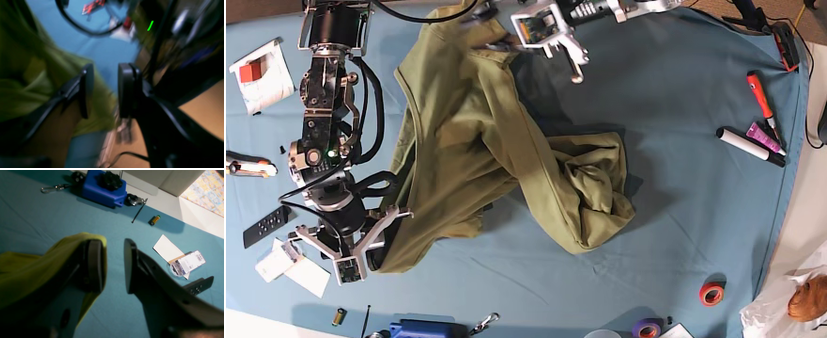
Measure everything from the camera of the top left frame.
the spot at pixel (33, 74) ↔ the spot at pixel (111, 66) distance (centimeters)	20.3
lens-to-spot at pixel (135, 43) distance (centimeters)	48.0
the spot at pixel (98, 99) distance from viewpoint (centimeters)	25.9
the spot at pixel (58, 35) camera depth (centimeters)	40.5
range delta the spot at pixel (33, 74) minus the spot at pixel (2, 85) (centimeters)	5.4
Distance (the spot at pixel (58, 35), the spot at pixel (98, 99)) (centimeters)	27.8
larger camera distance the spot at pixel (111, 66) or the spot at pixel (79, 148)	spot at pixel (111, 66)
